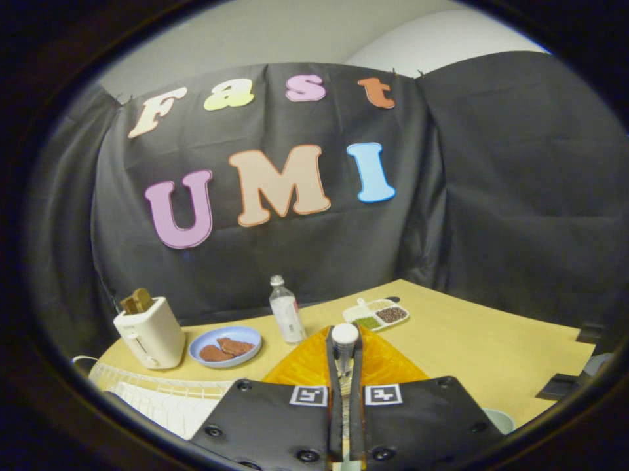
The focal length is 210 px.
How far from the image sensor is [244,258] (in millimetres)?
828

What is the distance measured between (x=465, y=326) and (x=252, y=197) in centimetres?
87.3

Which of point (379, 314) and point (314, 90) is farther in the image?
point (314, 90)

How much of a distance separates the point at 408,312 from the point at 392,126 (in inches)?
43.05

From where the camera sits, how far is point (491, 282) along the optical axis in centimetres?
78.5

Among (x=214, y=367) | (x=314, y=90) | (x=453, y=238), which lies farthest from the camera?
(x=453, y=238)

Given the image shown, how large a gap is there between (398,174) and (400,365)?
1091 mm

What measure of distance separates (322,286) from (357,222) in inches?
14.32

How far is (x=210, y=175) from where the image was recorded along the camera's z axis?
2.543 ft

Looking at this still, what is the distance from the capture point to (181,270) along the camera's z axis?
75.4 centimetres

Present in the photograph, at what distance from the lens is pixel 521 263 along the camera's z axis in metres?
0.621

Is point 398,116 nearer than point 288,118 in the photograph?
No

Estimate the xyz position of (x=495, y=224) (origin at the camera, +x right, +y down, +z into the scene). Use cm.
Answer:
(86.8, -7.4, 76.6)

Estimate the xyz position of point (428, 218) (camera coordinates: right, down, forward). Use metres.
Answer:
(0.605, -0.113, 1.026)

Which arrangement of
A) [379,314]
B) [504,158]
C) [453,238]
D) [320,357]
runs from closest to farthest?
[320,357] → [379,314] → [504,158] → [453,238]

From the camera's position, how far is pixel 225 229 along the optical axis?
0.804 m

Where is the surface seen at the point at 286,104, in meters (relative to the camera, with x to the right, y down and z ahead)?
(-0.164, -0.729, 0.858)

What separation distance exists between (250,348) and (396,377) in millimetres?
498

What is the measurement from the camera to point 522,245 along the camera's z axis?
2.038 ft

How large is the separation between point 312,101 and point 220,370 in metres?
1.269

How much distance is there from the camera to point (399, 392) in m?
0.052

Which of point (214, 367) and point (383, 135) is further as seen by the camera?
point (383, 135)

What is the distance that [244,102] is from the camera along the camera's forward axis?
0.789 m
